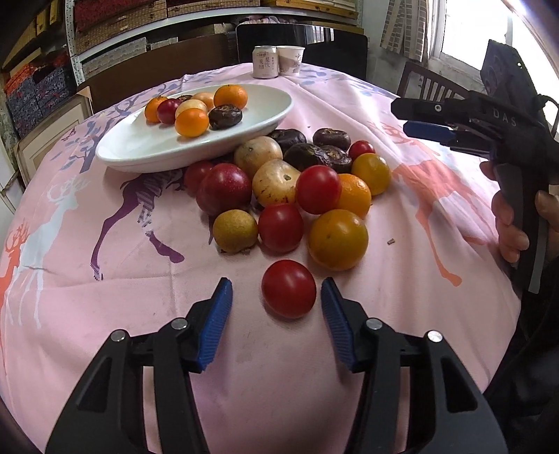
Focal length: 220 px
- breadth of the round glossy red tomato at (280, 221) (mm): 28
- width of the small red tomato at (288, 284) (mm): 31
- farther from viewpoint the round glossy red tomato at (280, 221) vs the small red tomato at (288, 284): round glossy red tomato
